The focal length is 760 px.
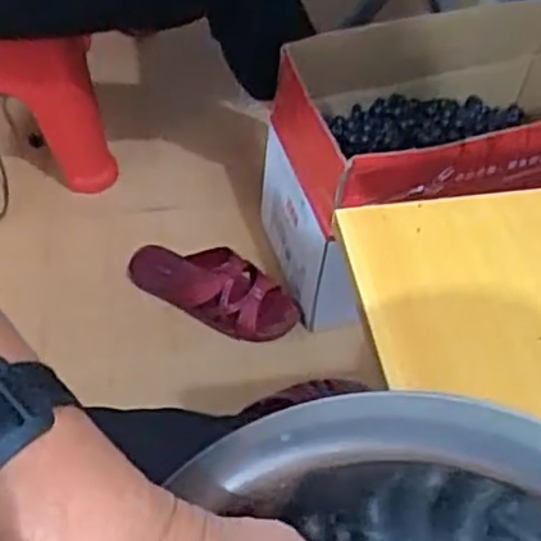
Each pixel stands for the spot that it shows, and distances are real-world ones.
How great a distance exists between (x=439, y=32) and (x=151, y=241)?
464 millimetres

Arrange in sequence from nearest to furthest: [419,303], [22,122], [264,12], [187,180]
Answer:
[419,303]
[264,12]
[187,180]
[22,122]

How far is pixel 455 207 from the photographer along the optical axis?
0.472m

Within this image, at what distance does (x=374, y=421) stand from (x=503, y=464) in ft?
0.158

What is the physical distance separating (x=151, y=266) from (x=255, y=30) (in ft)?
1.112

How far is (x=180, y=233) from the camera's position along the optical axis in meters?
1.033

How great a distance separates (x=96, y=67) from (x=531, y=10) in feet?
2.239

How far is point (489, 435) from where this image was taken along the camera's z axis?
0.880 ft

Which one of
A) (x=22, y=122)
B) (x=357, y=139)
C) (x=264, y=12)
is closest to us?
(x=264, y=12)

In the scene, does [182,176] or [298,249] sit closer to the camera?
[298,249]

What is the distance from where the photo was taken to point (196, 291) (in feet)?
3.265

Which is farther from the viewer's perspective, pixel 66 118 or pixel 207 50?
pixel 207 50

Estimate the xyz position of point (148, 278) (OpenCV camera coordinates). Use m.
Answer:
(-0.166, 0.011, 1.015)

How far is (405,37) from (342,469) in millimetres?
725

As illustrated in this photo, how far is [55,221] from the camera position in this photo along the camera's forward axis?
108.6cm

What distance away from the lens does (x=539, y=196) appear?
0.484 metres

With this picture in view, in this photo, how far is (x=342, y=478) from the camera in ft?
1.014

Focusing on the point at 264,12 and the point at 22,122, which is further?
the point at 22,122

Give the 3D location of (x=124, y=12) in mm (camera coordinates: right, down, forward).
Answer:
(-179, -319, 906)

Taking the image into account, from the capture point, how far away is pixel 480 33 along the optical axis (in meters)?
0.954

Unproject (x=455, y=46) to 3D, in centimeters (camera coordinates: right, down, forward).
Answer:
(23.4, -28.4, 96.4)

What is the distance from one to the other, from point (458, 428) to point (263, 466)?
81mm

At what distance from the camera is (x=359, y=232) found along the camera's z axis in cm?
45.8
